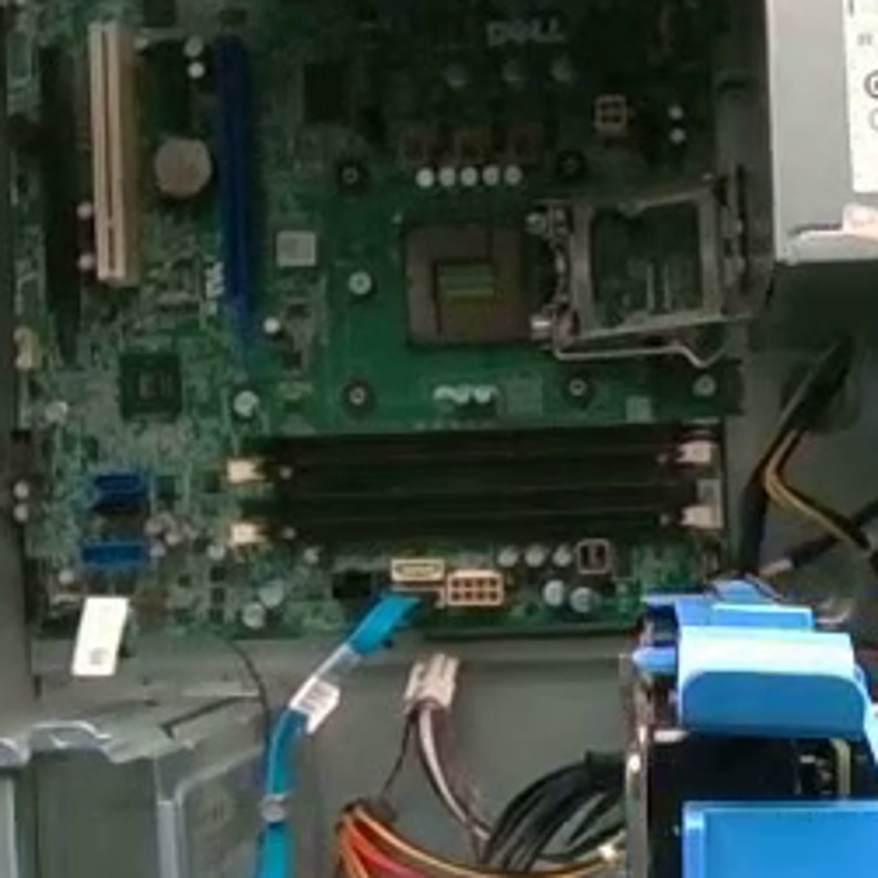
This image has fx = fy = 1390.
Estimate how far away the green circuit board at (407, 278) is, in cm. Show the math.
Real size ≈ 23.5 cm
Edges: (19, 284), (708, 274)
Size in pixels = √((708 - 19)² + (284 - 274)²) = 689 px
Distance = focal length · real size / size in pixels = 1390 · 23.5 / 689 = 47.4 cm
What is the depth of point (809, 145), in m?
0.323
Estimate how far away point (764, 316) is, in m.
0.407
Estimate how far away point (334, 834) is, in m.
0.472
